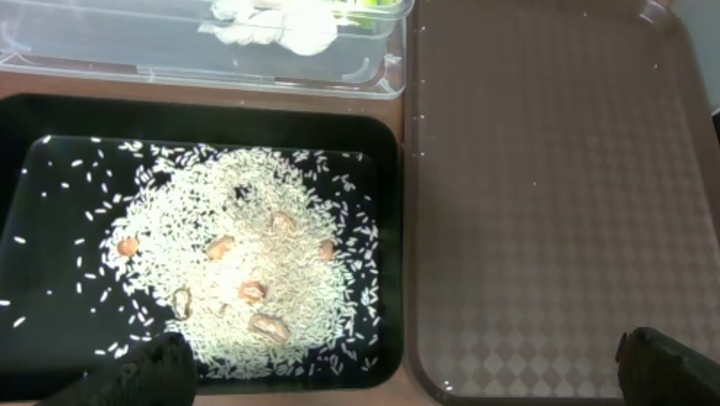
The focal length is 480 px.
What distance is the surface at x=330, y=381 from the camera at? approx. 31.6 cm
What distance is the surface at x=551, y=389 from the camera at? approx. 32.9 cm
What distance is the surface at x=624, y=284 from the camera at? approx. 36.2 cm
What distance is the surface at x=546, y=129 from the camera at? approx. 40.7 cm
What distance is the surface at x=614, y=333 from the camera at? approx. 34.7 cm
